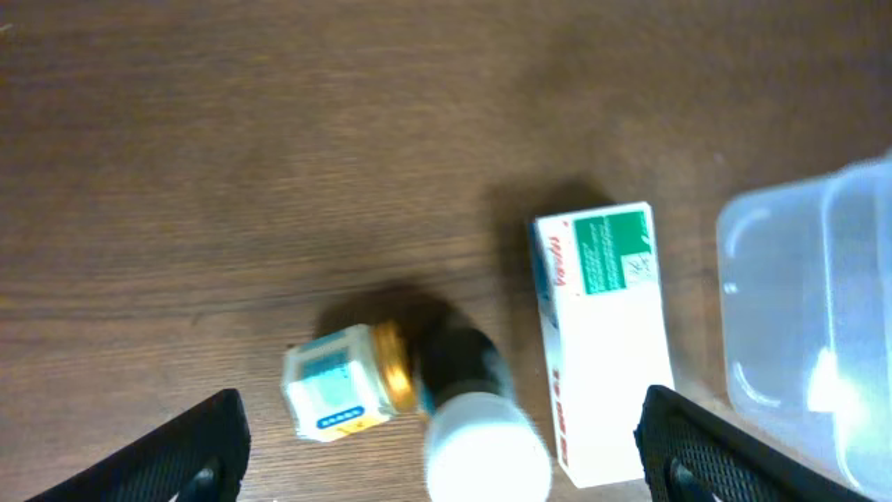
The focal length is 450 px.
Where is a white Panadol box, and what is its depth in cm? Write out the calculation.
Location: (595, 269)
Edges: (547, 353), (665, 338)
Size in pixels = √((665 − 547)² + (353 − 338)²) = 119 px
Real size ≈ 5.1 cm
Distance = focal length × real size / size in pixels = 450 × 5.1 / 119 = 19.3 cm
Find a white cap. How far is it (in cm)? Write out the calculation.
Location: (488, 460)
Edges: (425, 446), (544, 446)
Size in pixels = 544 − 425 = 119 px
Real size ≈ 3.0 cm
Distance = focal length × real size / size in pixels = 450 × 3.0 / 119 = 11.3 cm
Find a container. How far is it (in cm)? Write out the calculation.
Location: (806, 229)
Edges: (804, 180), (804, 455)
Size in pixels = 455 − 180 = 275 px
Real size ≈ 11.1 cm
Distance = focal length × real size / size in pixels = 450 × 11.1 / 275 = 18.2 cm
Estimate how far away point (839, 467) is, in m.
0.165
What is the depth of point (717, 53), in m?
0.229
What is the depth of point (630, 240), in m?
0.197
